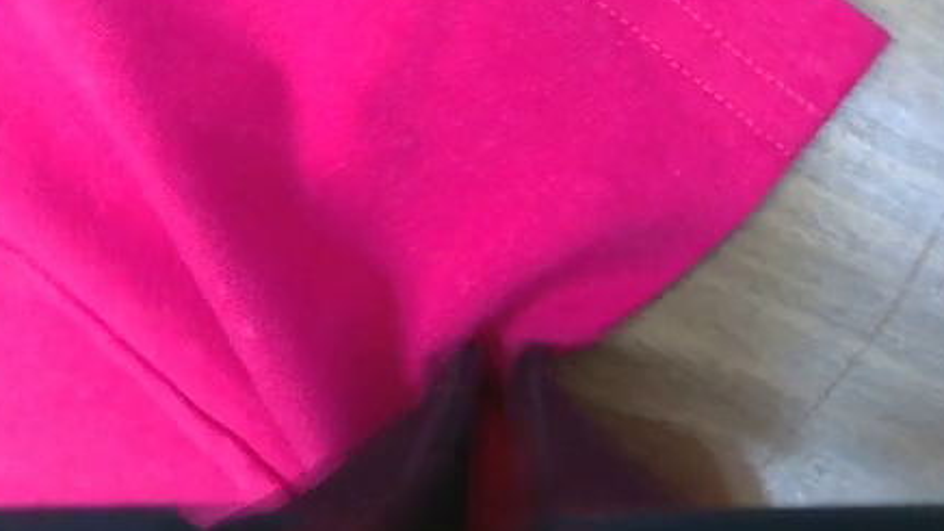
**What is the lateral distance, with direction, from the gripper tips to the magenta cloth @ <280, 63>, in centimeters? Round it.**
4 centimeters left, more or less.

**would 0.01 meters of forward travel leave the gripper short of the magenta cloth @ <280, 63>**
yes

